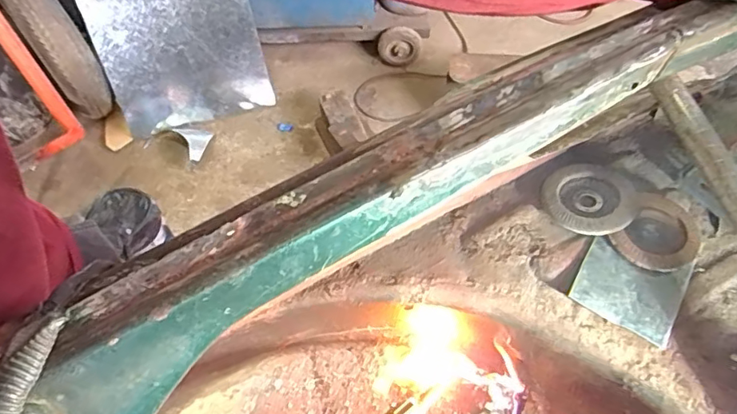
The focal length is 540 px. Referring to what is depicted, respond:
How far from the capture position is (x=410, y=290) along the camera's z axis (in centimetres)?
49.9

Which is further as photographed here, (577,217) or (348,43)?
(348,43)

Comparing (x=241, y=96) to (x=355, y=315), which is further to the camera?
(x=241, y=96)

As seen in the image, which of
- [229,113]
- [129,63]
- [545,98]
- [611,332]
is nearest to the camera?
[545,98]

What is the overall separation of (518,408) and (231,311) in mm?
415

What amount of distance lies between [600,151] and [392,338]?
30.0 cm

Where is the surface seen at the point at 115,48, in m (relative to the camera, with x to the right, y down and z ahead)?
(-0.773, -0.485, 1.643)

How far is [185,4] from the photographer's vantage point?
1640 millimetres

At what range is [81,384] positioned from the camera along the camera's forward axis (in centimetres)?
22.3

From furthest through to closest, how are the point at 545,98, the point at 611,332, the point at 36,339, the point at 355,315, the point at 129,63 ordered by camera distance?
the point at 129,63
the point at 355,315
the point at 611,332
the point at 545,98
the point at 36,339

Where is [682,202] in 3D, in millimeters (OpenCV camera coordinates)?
(309, -4, 530)

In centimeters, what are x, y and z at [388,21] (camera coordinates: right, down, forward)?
(7.0, -63.9, 185.8)

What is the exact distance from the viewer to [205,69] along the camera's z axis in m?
1.737

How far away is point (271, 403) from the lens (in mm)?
571

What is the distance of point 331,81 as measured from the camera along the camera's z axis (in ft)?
6.526

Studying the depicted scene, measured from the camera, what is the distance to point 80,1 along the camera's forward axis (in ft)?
5.157

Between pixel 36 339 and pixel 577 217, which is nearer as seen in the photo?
pixel 36 339

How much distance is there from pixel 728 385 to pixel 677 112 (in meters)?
0.235

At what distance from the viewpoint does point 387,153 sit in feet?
0.898

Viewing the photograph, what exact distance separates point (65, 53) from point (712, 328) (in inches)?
65.50

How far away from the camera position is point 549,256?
504mm

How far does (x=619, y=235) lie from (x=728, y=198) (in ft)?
0.304

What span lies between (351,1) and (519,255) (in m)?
1.462
